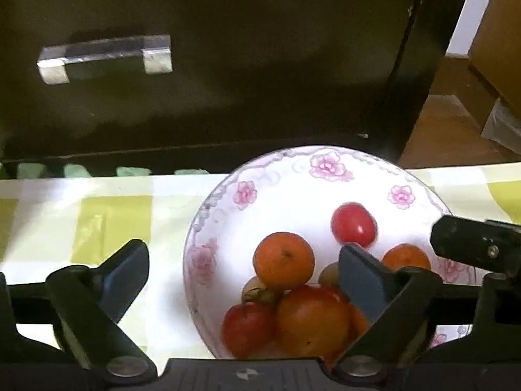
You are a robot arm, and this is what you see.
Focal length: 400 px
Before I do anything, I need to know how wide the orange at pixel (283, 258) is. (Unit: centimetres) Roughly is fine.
~3cm
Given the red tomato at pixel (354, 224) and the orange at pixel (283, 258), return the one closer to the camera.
the orange
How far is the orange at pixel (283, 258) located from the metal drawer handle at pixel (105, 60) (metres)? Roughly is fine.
~0.17m
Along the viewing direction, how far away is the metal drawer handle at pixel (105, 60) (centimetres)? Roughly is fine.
~24cm
